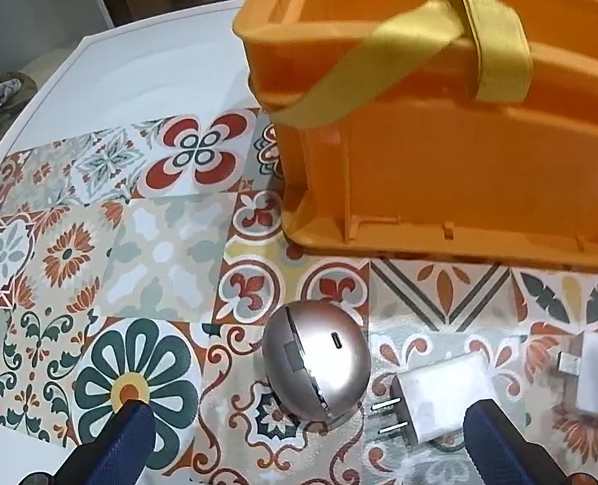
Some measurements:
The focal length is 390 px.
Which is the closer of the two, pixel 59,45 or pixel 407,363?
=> pixel 407,363
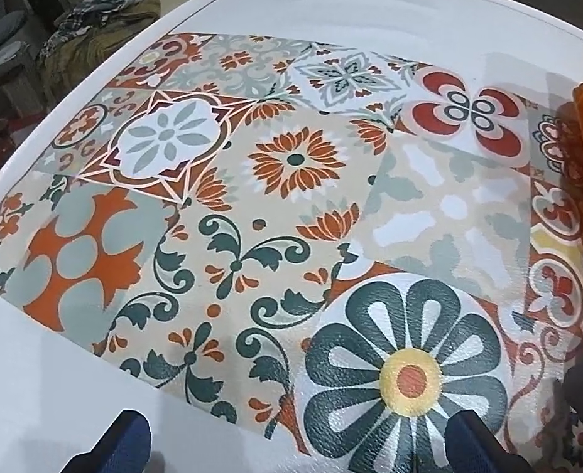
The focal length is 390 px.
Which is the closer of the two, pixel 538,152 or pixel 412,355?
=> pixel 412,355
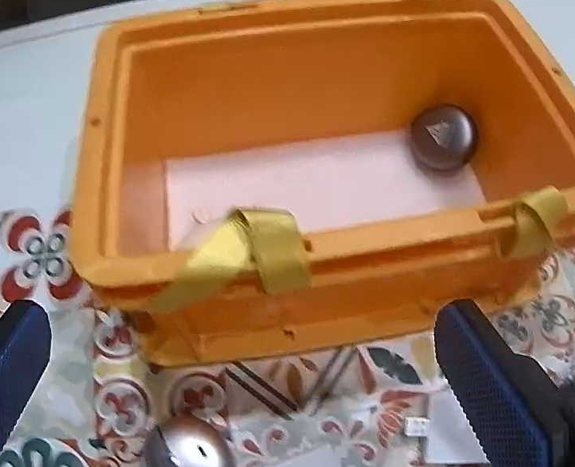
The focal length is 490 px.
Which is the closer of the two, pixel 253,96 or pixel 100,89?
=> pixel 100,89
